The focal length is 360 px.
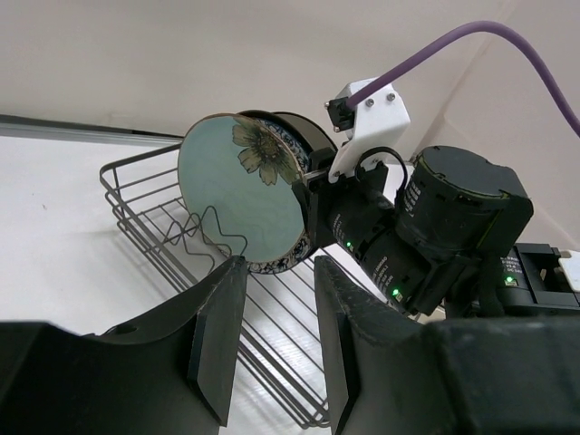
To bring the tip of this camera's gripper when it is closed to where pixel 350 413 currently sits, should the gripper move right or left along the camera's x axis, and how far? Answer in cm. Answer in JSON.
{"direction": "right", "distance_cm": 1.8}

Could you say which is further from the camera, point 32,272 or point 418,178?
point 32,272

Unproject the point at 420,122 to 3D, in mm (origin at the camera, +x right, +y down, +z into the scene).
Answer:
(350, -274, 969)

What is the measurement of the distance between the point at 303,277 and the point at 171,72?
0.419 m

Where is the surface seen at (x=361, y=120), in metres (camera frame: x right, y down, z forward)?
(0.050, -0.074, 0.257)

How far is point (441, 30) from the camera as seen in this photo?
760 mm

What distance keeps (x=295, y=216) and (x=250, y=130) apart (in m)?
0.117

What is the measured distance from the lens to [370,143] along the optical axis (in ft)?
0.883

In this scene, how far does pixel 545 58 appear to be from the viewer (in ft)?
2.428

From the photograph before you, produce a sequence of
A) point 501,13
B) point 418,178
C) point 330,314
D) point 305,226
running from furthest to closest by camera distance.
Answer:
1. point 501,13
2. point 305,226
3. point 418,178
4. point 330,314

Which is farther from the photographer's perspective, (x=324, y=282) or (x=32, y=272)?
(x=32, y=272)

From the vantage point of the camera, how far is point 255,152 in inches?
17.13

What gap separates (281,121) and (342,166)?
175 millimetres

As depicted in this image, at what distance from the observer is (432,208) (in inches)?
8.56

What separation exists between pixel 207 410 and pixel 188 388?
1.8 centimetres

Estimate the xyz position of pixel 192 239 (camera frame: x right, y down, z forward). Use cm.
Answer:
(-15.3, 2.6, 54.4)

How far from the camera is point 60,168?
543 millimetres

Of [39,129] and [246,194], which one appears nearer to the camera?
[246,194]

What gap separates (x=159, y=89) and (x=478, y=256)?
59.3 centimetres

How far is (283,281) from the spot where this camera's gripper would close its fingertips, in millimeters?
408

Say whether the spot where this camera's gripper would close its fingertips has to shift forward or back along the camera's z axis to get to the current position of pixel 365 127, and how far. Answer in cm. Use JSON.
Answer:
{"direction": "forward", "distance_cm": 10.9}

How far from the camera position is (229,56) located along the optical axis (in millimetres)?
630

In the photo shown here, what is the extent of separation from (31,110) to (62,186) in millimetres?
163

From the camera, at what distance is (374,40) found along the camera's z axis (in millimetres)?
717

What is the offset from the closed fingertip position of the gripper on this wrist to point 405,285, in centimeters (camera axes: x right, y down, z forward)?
(8.6, 2.8, 10.2)

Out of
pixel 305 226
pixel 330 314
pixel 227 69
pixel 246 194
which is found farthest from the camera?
pixel 227 69

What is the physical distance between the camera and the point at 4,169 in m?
0.502
